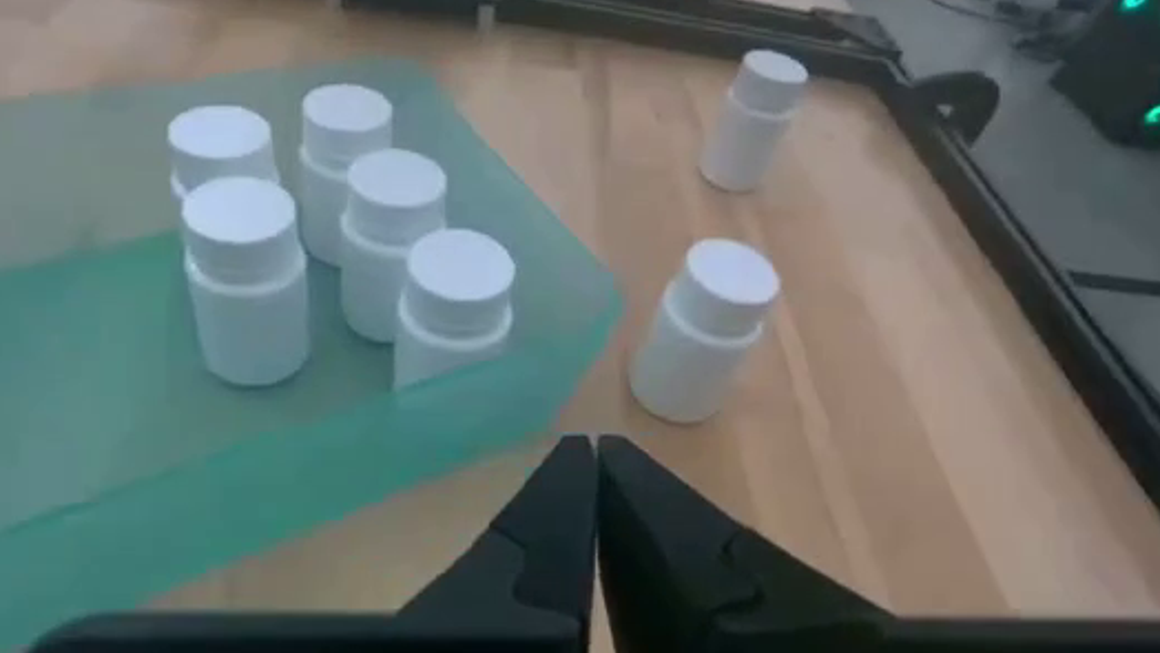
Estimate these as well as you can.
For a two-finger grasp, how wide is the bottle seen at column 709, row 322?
about 3.6 centimetres
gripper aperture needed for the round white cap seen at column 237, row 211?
about 3.5 centimetres
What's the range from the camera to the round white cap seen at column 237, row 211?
about 23.8 centimetres
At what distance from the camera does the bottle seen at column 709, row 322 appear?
about 26.6 centimetres
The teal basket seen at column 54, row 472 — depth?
about 24.1 centimetres
